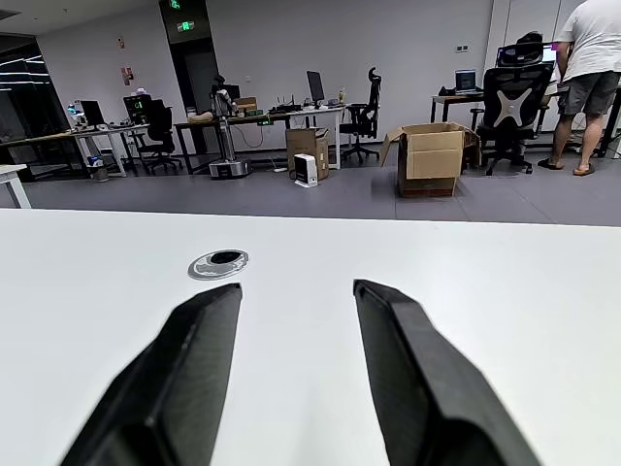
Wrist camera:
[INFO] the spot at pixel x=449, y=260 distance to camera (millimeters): 288
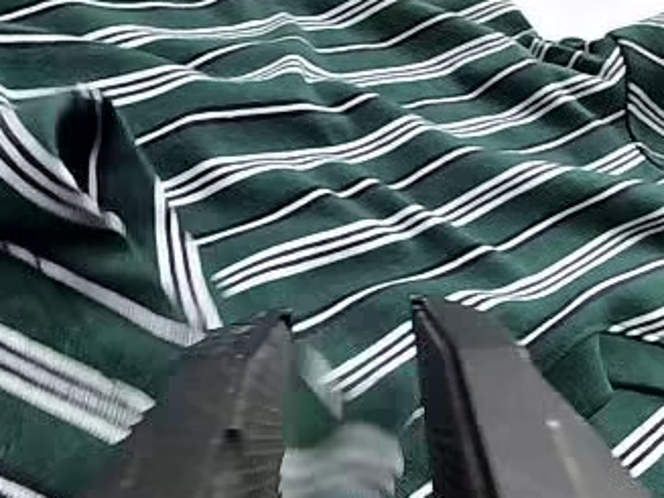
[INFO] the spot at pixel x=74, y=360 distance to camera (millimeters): 119
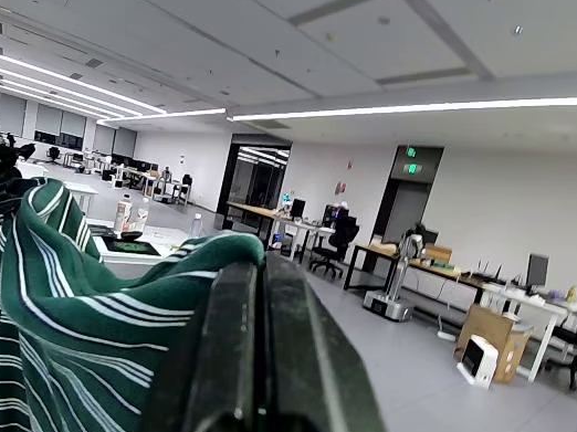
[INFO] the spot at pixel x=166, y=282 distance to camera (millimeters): 100
